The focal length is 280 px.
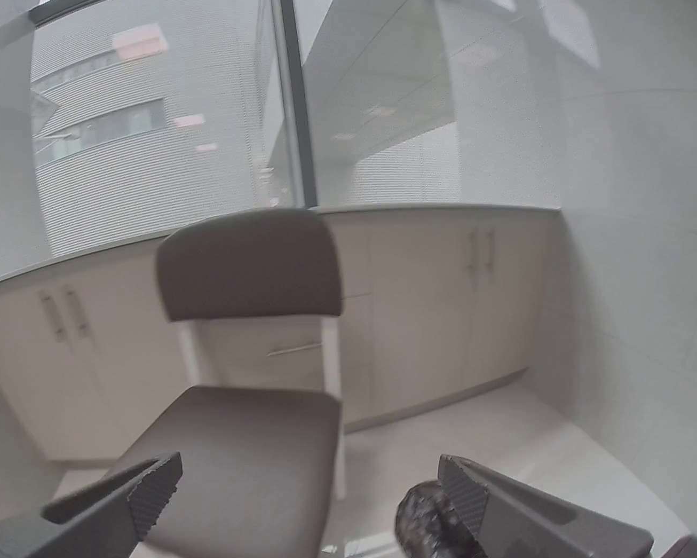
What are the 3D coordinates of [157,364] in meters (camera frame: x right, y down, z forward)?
(-0.502, 0.216, 0.595)

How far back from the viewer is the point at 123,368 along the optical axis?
0.56 meters

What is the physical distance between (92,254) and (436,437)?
120.5 cm

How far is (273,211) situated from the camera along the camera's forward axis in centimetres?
47.4

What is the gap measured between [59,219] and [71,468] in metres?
1.02

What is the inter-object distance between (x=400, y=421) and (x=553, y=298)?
0.78m

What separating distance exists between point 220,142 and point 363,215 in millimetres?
686

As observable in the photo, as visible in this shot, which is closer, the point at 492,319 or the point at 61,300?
the point at 61,300

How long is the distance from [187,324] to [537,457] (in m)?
1.18

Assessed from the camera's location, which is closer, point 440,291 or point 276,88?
point 440,291

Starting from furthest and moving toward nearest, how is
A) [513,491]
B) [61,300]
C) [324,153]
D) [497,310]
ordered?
1. [324,153]
2. [497,310]
3. [61,300]
4. [513,491]

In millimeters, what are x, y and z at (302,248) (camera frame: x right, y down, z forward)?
(-79, -55, 477)

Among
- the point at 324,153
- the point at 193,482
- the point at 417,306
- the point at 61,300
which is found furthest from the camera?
the point at 324,153

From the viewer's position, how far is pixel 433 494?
0.45m

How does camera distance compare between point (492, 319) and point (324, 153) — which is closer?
point (492, 319)

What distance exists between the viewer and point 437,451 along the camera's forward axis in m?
0.84

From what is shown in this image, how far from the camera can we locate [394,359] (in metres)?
0.84

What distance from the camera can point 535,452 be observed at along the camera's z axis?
78.2 centimetres

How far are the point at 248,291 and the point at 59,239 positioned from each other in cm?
102.2

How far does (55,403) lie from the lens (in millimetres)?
488

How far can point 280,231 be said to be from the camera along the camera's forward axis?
47.3 cm

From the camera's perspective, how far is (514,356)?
104.7 cm

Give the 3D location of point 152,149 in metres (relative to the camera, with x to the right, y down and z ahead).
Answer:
(-0.721, -0.530, 0.861)
